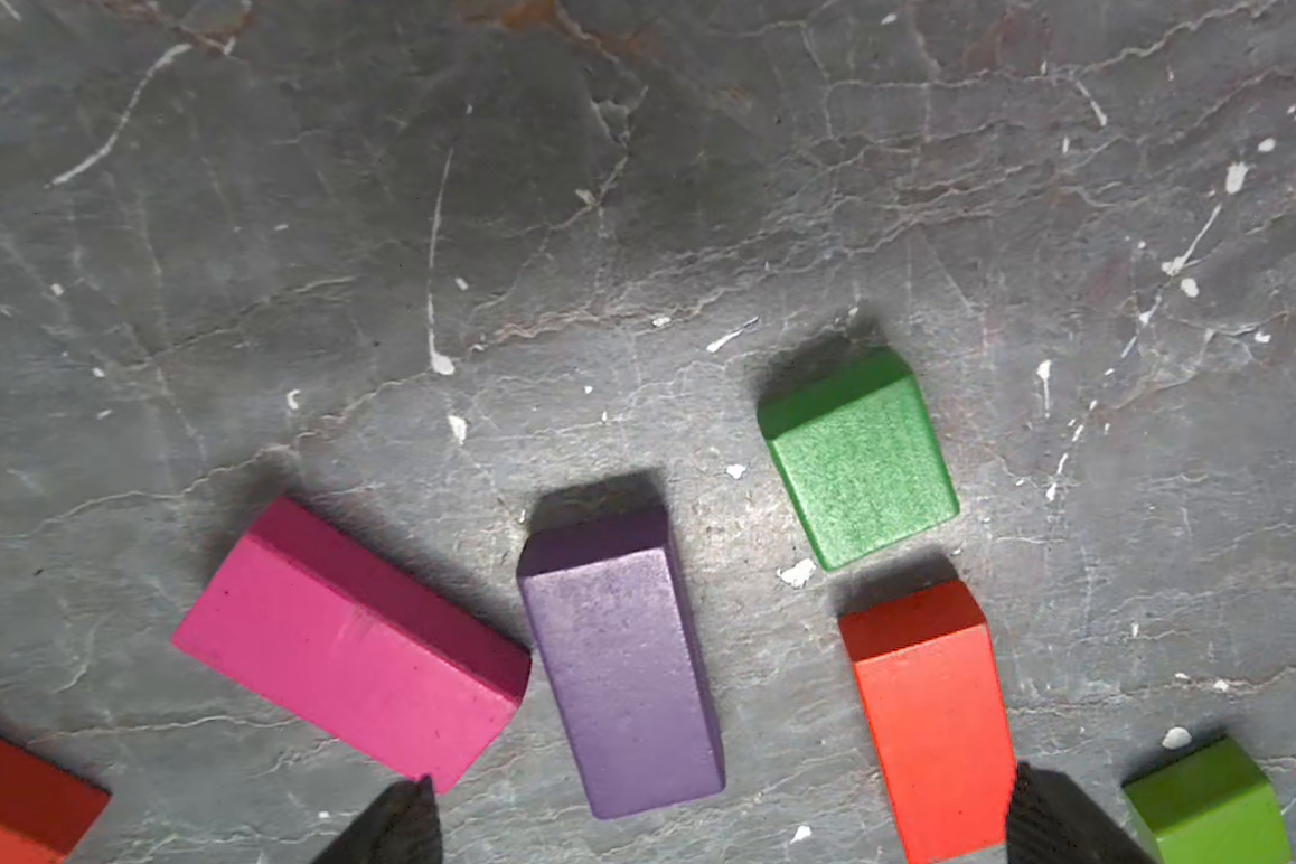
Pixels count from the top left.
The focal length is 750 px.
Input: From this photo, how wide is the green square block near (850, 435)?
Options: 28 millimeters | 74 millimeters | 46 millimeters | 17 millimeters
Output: 28 millimeters
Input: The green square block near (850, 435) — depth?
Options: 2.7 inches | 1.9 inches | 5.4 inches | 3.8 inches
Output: 5.4 inches
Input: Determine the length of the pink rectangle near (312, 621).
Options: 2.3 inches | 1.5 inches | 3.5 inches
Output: 2.3 inches
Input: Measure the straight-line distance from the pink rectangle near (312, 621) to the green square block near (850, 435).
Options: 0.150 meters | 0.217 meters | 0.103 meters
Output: 0.103 meters
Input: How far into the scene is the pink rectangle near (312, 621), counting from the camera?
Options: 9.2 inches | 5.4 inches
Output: 5.4 inches
